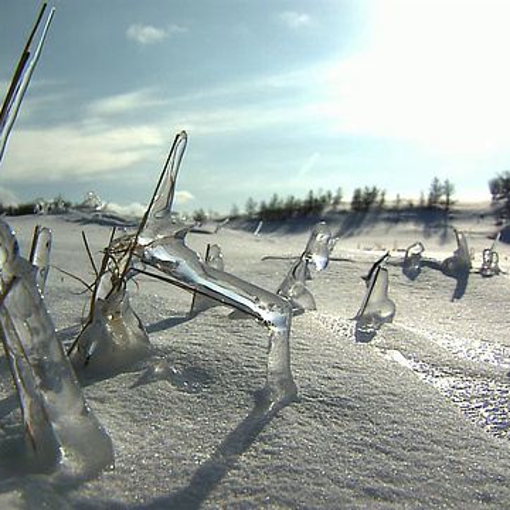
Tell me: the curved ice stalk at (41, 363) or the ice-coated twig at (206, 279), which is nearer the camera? The curved ice stalk.
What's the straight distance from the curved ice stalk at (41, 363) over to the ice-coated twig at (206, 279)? About 152 mm.
